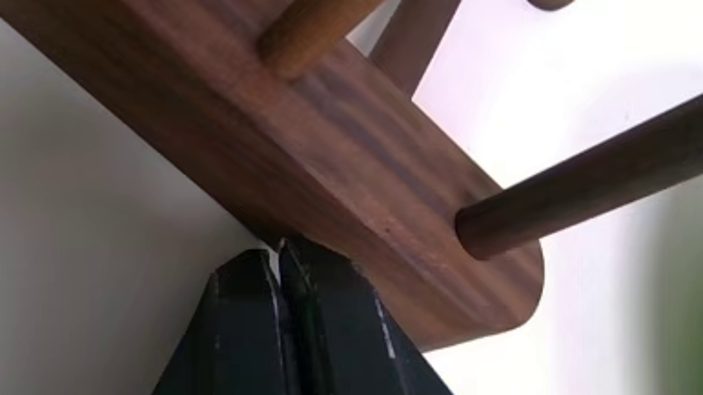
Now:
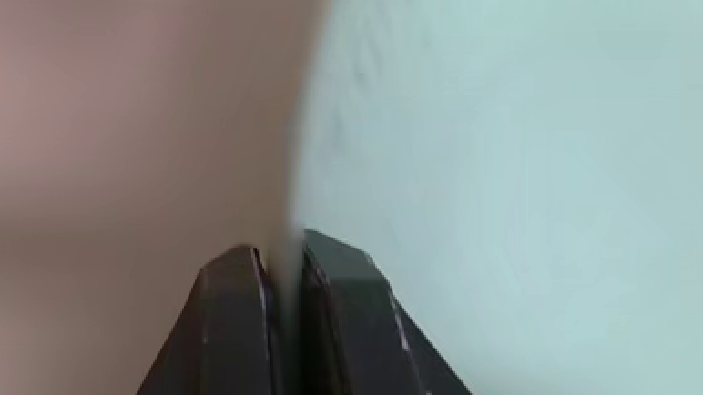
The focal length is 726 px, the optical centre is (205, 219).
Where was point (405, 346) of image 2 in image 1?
on the gripper
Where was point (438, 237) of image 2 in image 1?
out of view
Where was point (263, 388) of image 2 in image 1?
on the gripper
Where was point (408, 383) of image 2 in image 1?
on the gripper
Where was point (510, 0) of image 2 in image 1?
out of view
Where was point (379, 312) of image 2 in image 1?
on the gripper
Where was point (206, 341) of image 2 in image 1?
on the gripper
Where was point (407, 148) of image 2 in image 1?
out of view
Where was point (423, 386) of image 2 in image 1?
on the gripper
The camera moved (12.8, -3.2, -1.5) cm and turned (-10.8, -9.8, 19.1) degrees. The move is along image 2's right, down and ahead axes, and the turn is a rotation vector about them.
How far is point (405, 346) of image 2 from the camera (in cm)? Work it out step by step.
In image 1: it moves with the camera, so can't triangulate
Depth ≈ 7.0 cm
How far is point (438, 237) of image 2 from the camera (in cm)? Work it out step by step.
In image 1: out of view, so can't triangulate
Depth ≈ 12.0 cm
